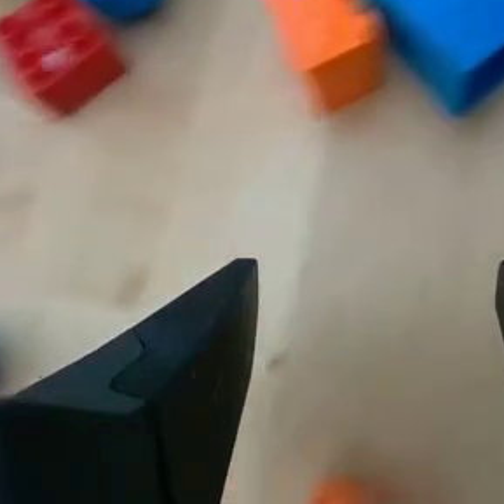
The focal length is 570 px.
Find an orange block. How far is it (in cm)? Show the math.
Location: (330, 32)
Opposite edges: (284, 53), (365, 12)
Apparent size = √((365 - 284)² + (53 - 12)²) = 91 px
Physical size ≈ 2.5 cm
Distance from the camera = focal length · physical size / apparent size = 570 · 2.5 / 91 = 15.7 cm
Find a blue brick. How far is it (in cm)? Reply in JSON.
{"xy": [463, 4], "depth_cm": 15.2}
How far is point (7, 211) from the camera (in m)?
0.188
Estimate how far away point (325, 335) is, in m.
0.164
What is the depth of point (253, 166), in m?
0.180
